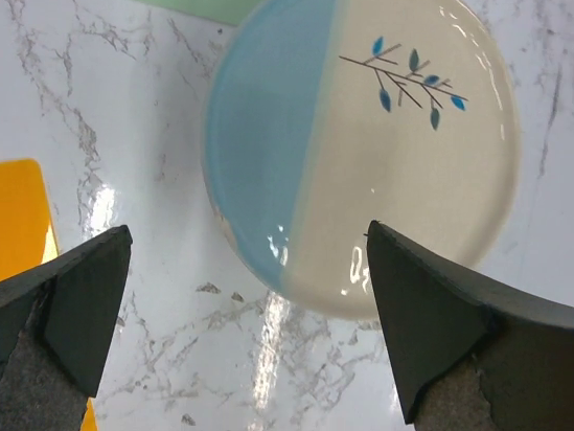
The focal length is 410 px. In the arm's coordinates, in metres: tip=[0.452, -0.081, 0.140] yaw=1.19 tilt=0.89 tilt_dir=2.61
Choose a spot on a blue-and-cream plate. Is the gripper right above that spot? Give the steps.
Blue-and-cream plate: pixel (403, 141)
Spot straight below the gripper: (224, 219)
Error right in the picture: about 0.110 m
Error up in the picture: about 0.044 m
Picture right, in the arm's axes = (cos(yaw), sin(yaw)) = (cos(1.19), sin(1.19)) = (0.372, 0.928)
Picture up, in the arm's axes = (-sin(yaw), cos(yaw)) = (-0.928, 0.372)
Move = error right * picture right + error up * picture up = 0.110 * (0.372, 0.928) + 0.044 * (-0.928, 0.372) = (0.000, 0.118) m
Target = tip + move = (0.452, -0.081) + (0.000, 0.118) = (0.452, 0.037) m
Length of the move = sqrt(0.000^2 + 0.118^2) = 0.118 m
Lined up (within 0.02 m)? 0.118 >= 0.02, so no
